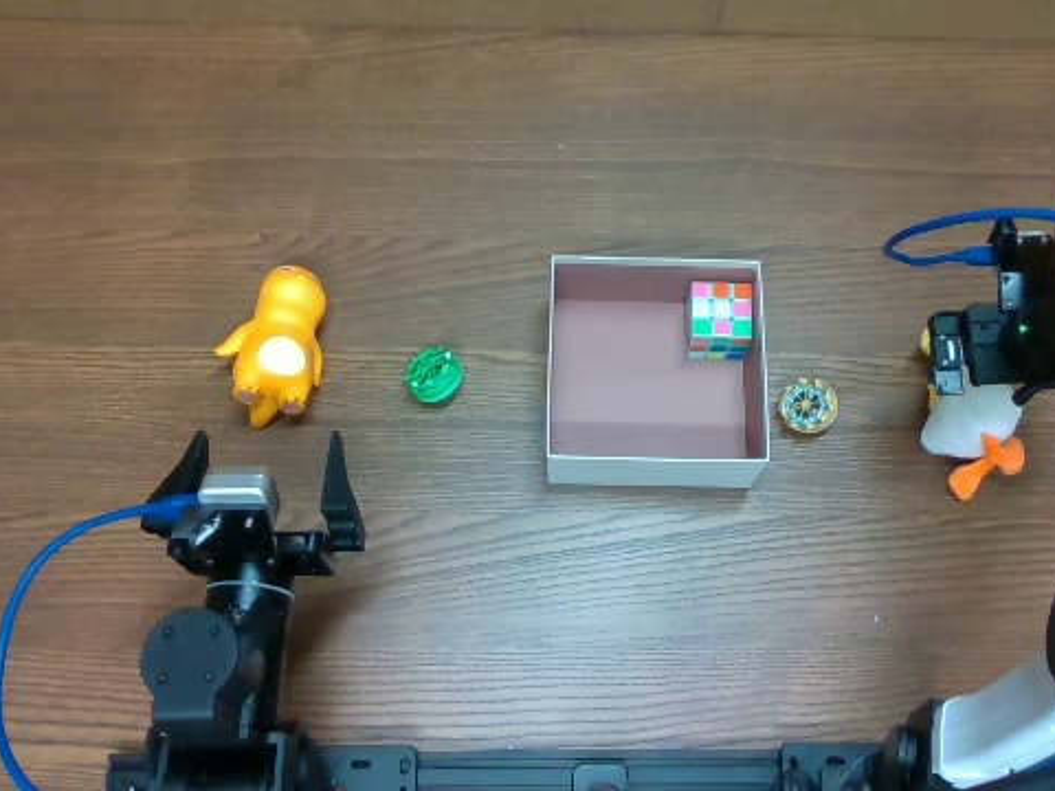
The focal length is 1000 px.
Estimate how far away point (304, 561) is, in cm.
71.2
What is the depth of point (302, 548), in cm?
68.5
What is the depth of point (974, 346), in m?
0.78
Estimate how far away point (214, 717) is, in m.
0.57
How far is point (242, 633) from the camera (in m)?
0.60
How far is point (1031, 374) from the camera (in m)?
0.78
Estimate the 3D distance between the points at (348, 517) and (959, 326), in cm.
49.8
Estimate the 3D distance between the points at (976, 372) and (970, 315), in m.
0.05
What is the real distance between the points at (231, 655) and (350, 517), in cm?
14.6
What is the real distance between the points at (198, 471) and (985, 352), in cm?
60.7
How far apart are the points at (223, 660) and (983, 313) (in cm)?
60.2
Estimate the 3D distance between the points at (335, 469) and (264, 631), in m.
0.12
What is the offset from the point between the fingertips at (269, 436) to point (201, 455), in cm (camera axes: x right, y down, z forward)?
-4.9, 1.5, -0.6
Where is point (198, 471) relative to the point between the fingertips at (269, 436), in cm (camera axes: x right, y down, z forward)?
-5.0, 2.6, -0.7
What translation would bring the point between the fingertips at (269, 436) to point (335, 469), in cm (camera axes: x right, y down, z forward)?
5.8, 2.2, -3.3
